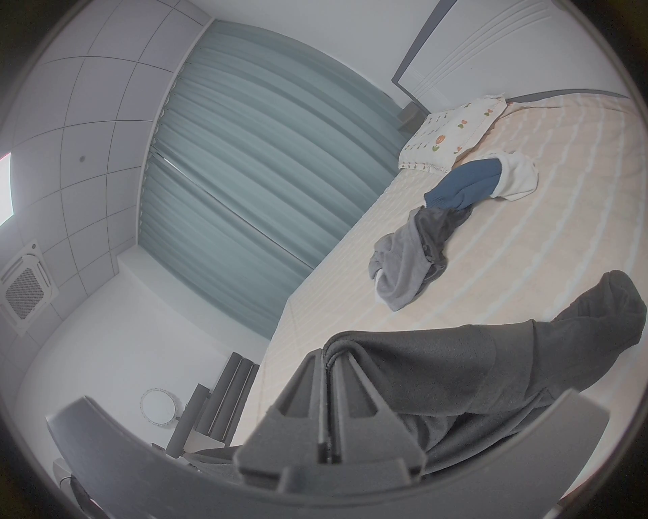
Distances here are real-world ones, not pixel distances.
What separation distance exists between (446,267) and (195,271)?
278.6 centimetres

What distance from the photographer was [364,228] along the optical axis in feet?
3.39

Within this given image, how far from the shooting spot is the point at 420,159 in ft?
2.36

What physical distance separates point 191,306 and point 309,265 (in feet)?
6.54

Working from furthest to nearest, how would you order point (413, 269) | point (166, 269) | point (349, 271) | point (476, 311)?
point (166, 269) > point (349, 271) > point (413, 269) > point (476, 311)

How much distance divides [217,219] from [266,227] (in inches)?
23.87

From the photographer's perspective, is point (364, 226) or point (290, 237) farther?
point (290, 237)

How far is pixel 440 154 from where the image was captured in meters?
0.53

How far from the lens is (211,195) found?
1.60 metres

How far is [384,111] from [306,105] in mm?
644

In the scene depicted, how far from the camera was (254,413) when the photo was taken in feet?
2.20

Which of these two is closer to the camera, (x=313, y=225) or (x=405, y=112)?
(x=405, y=112)

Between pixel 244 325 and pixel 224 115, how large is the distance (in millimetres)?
2793

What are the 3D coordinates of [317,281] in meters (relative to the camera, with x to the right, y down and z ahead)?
(-0.044, 0.150, 1.216)

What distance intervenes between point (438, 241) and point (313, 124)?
4.665ft

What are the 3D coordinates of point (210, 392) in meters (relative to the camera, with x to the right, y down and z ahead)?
(-1.480, 1.730, 1.688)

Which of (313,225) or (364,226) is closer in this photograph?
(364,226)

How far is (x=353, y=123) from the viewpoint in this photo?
120.5 centimetres

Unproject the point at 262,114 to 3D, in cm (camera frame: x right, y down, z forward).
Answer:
(-53.3, -127.2, 120.6)

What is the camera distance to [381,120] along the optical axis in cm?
117.1

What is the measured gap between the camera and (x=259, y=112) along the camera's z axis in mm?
1196

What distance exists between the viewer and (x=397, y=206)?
0.80m

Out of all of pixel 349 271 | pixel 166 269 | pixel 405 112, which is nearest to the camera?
pixel 349 271
